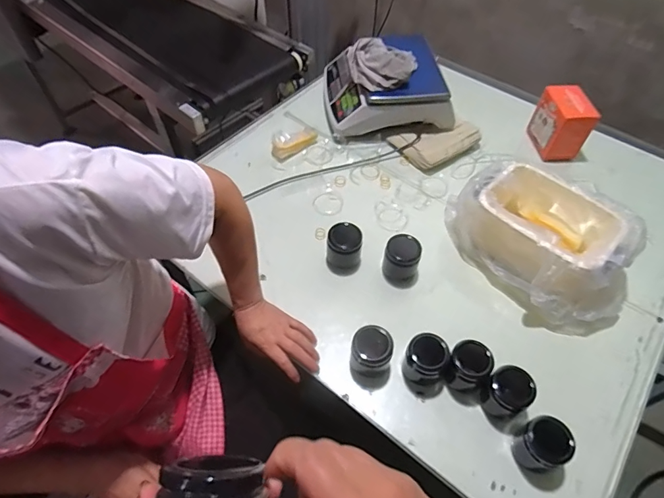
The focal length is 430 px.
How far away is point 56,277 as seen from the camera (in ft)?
1.417

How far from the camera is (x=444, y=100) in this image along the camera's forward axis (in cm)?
99.2

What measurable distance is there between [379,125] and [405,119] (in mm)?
62

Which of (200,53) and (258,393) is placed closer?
(258,393)

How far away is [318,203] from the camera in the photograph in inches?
37.05

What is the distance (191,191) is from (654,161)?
3.265ft

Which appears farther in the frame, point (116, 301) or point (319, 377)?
point (319, 377)

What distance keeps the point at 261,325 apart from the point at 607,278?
1.883ft

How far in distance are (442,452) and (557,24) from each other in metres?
1.383

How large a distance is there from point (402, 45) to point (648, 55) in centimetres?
80.6

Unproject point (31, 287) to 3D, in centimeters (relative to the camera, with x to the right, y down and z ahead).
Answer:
(-28.7, 3.7, 41.6)

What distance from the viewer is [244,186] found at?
99.0cm

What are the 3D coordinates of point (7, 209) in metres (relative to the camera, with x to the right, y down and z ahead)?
(-0.273, -0.034, 0.367)

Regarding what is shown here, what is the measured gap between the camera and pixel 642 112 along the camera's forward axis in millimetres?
1381

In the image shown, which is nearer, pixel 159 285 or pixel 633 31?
pixel 159 285

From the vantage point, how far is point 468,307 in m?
0.795

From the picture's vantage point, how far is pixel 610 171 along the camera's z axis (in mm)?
992

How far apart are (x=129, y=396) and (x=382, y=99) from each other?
2.567 ft

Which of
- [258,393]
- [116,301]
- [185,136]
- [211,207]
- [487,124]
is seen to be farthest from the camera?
[185,136]

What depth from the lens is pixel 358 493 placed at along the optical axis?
21.1 centimetres

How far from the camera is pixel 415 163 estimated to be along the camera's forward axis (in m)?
1.007

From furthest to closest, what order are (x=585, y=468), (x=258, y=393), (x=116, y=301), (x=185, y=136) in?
(x=185, y=136) > (x=258, y=393) > (x=585, y=468) > (x=116, y=301)

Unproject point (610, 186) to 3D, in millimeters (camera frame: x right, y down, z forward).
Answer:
(648, -146, 990)
